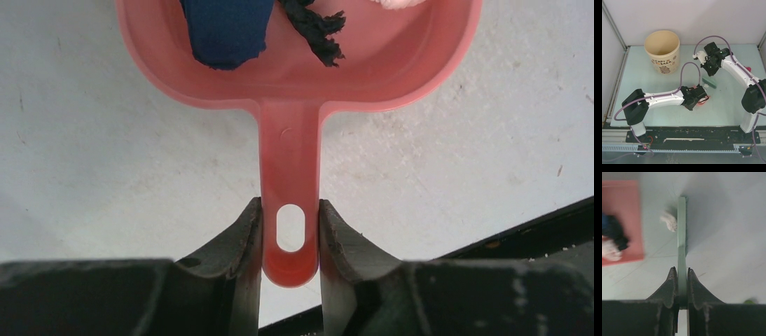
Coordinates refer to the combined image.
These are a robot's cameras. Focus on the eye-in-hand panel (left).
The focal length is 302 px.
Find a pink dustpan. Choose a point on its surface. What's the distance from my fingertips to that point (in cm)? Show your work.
Where the fingertips would meet: pixel (295, 205), depth ≈ 14.9 cm
Pink dustpan: pixel (294, 91), depth ≈ 13.5 cm
Forward = object depth - fingertip depth = 13.5 - 14.9 = -1.4 cm
Right of the fingertips ≈ 0.0 cm
Down from the fingertips ≈ -5.3 cm
Straight-line distance = sqrt(forward^2 + right^2 + down^2) = sqrt((-1.4)^2 + 0.0^2 + (-5.3)^2) = 5.5 cm
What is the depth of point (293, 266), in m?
0.135
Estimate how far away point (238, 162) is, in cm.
19.6
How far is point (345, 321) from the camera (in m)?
0.063
